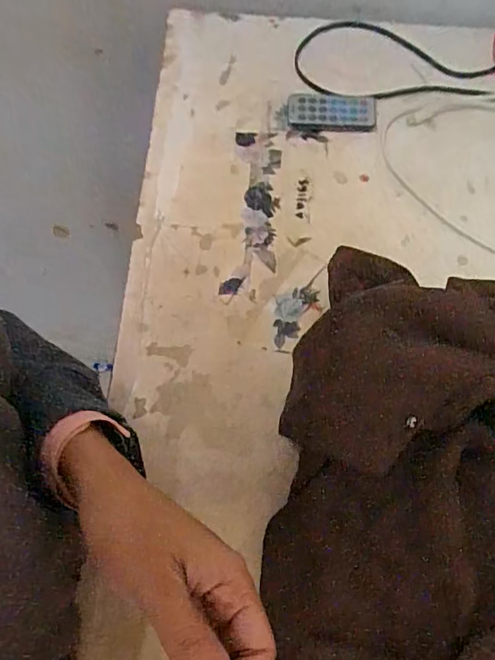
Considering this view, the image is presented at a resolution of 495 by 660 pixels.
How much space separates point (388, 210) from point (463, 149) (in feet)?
0.374

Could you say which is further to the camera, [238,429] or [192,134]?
[192,134]

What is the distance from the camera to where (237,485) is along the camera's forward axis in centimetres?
35.2

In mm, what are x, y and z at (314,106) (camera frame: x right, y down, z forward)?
(70, -197, 537)

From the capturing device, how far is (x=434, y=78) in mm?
549

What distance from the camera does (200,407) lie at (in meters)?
0.390

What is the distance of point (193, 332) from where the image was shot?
430mm

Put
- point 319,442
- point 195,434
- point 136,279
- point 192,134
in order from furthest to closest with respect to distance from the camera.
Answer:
1. point 192,134
2. point 136,279
3. point 195,434
4. point 319,442

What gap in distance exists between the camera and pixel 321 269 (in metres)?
0.448

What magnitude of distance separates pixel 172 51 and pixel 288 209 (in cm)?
23.3

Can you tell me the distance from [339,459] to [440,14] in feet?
1.873

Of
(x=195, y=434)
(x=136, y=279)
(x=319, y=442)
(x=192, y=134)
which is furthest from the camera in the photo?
(x=192, y=134)

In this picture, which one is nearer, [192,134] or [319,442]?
[319,442]

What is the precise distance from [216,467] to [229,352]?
0.332 ft

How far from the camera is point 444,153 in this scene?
20.49 inches

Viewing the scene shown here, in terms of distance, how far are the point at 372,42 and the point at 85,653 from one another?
2.060ft

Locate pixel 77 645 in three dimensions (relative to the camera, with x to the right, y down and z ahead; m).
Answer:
(-0.117, 0.213, 0.290)

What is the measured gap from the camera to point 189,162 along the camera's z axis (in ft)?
1.735

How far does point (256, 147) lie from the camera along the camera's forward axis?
0.530 metres

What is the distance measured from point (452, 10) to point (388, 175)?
0.278 meters

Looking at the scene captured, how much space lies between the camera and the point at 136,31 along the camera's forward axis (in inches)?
25.78

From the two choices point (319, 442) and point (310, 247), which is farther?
point (310, 247)

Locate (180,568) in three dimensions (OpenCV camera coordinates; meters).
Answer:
(-0.032, 0.111, 0.202)
